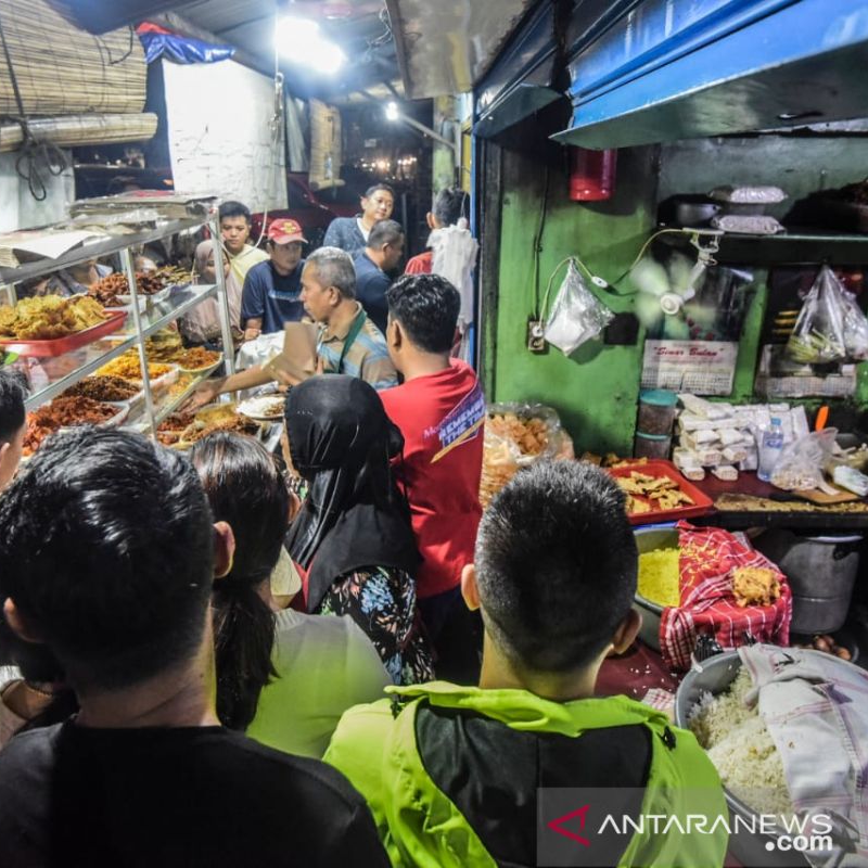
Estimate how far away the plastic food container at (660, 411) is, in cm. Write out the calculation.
Edges: (657, 388), (657, 435)
Real size ≈ 29.8 cm
Size in pixels = 435 - 388 = 47 px
Focal length ≈ 660 px
Distance from the camera = focal length × real size / size in pixels = 660 × 29.8 / 47 = 418.5 cm
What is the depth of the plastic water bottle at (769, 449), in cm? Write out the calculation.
Edges: (770, 418), (770, 480)
Real size ≈ 37.3 cm
Size in pixels = 480 - 418 = 62 px
Distance from the camera = focal length × real size / size in pixels = 660 × 37.3 / 62 = 397.1 cm
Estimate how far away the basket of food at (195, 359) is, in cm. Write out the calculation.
Edges: (174, 360), (222, 357)
Real size ≈ 33.3 cm
Size in pixels = √((222 - 174)² + (360 - 357)²) = 48 px
Distance from the camera = focal length × real size / size in pixels = 660 × 33.3 / 48 = 457.9 cm
